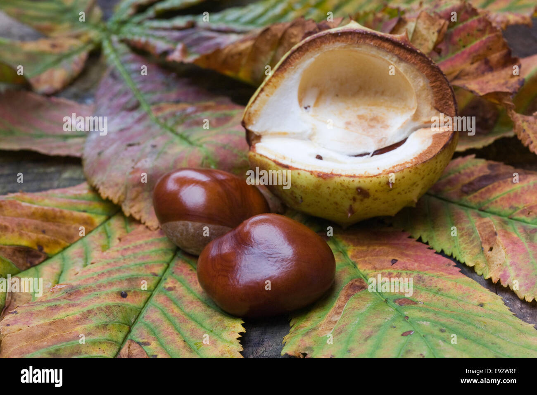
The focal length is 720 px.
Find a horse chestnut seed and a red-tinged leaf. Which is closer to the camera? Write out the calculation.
Horse chestnut seed: at (266, 267), depth ≈ 15.7 cm
Red-tinged leaf: at (157, 132), depth ≈ 22.0 cm
Comparison: 15.7 < 22.0
Closer: horse chestnut seed
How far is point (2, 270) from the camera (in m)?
0.181
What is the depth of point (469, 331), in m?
0.148
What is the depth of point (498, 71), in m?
0.196
